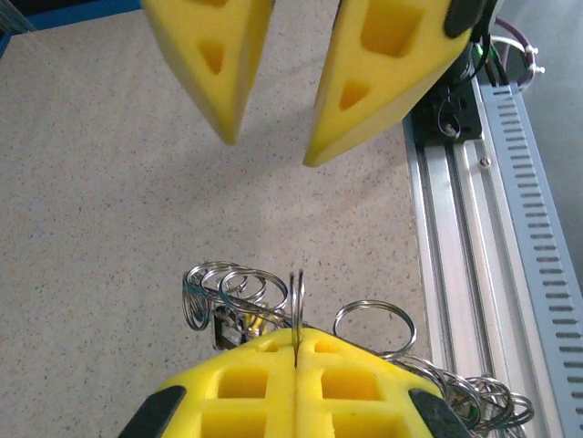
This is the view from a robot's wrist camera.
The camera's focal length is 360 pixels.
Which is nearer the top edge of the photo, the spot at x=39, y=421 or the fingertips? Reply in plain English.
The fingertips are closer to the top edge than the spot at x=39, y=421.

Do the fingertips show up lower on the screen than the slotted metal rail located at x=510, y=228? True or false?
True.

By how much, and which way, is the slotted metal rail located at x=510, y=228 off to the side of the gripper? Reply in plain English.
The lateral move that lines the hand up with the slotted metal rail located at x=510, y=228 is 0.205 m to the right.

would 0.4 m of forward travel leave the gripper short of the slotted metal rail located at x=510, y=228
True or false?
false

